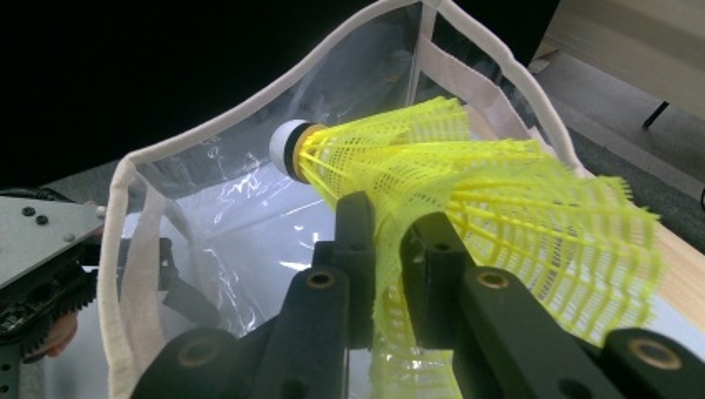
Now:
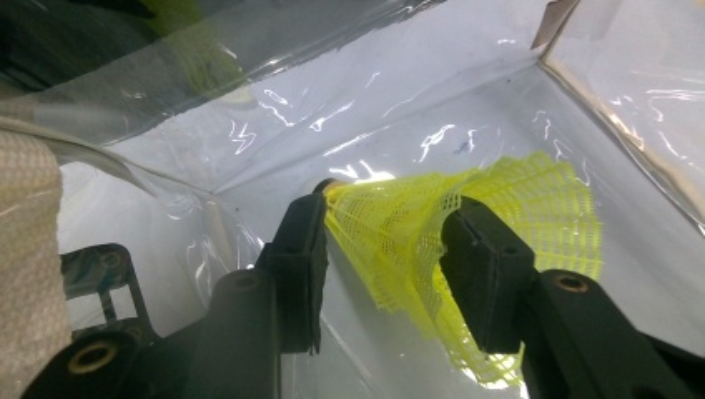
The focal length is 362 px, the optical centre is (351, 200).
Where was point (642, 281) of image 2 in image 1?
hidden
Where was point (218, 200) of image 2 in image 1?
[204, 245]
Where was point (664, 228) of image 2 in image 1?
hidden
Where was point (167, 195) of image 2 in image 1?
[173, 242]
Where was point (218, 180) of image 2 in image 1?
[205, 234]
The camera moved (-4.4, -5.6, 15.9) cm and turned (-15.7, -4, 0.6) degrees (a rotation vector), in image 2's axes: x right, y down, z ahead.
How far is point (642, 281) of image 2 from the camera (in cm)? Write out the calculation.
In image 1: hidden, so can't triangulate
Estimated depth ≈ 18.0 cm
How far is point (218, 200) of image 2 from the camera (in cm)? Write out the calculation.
In image 1: (204, 245)
Lens distortion: small
Without the rotation = (204, 245) rotated by (15.7, 4, -0.6) degrees = (232, 147)
Parallax in y = 147 − 200 = -53 px
Pixels from centre = 147 − 200 = -53 px
Depth = (focal length × move down − pixels from centre × move ahead) ÷ parallax = (362 × (-5.6) − (-53) × 15.9) ÷ (-53) = (-2027.2 − (-842.7)) ÷ (-53) = -1184.5 ÷ (-53) = 22.3 cm
